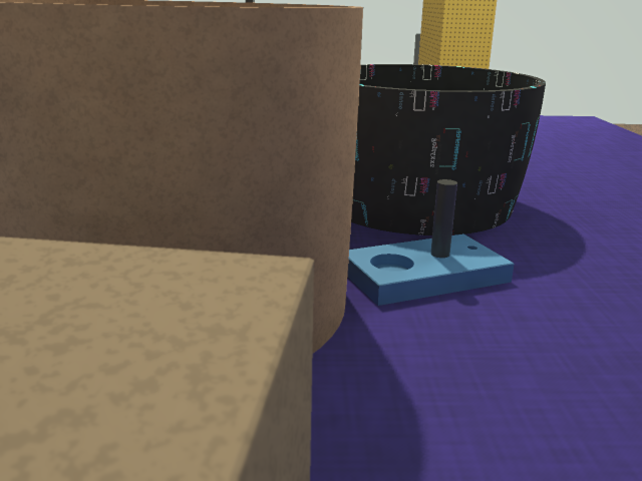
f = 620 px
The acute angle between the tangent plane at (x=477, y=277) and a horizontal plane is 90°.
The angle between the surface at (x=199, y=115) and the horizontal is 89°.
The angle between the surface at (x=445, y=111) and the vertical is 1°.
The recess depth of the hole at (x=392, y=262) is 0.6 centimeters.
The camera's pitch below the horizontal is 21°.
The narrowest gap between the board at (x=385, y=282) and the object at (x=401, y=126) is 2.5 centimeters.
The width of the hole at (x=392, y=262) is 2.4 centimeters.
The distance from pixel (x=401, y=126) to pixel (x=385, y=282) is 11.2 centimeters.
